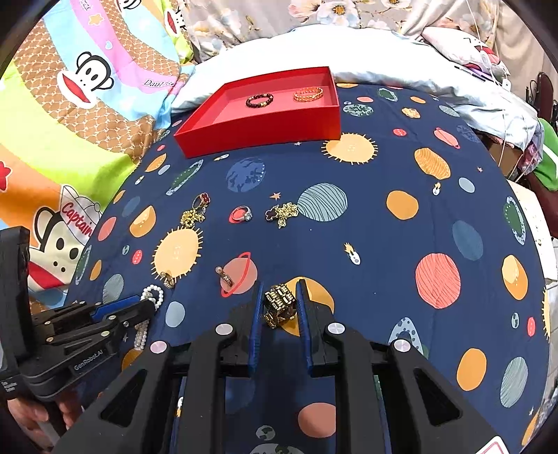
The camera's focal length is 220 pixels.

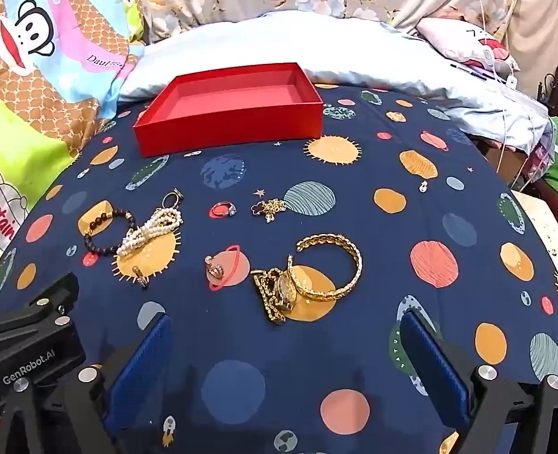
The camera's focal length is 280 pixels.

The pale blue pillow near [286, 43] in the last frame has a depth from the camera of 0.70 m.
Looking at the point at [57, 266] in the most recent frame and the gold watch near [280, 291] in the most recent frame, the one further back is the point at [57, 266] in the most recent frame.
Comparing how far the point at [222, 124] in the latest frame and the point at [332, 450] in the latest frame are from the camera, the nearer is the point at [332, 450] in the latest frame.
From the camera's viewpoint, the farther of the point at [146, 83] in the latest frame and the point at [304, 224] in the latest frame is the point at [146, 83] in the latest frame.
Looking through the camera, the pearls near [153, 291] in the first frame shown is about 0.19 m away.
